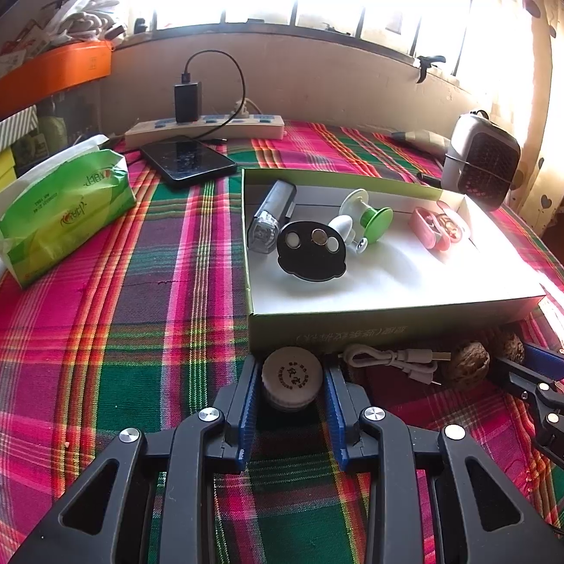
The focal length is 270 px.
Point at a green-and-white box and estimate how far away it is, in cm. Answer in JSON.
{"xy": [377, 317], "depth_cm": 11.8}
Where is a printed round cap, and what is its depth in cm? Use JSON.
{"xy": [293, 378], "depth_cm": 11.0}
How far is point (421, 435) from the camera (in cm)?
6.9
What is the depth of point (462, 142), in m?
0.250
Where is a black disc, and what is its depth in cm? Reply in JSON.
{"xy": [312, 250], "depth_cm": 16.5}
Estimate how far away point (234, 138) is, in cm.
34.7
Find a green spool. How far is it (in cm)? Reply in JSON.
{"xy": [373, 215], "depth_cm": 18.6}
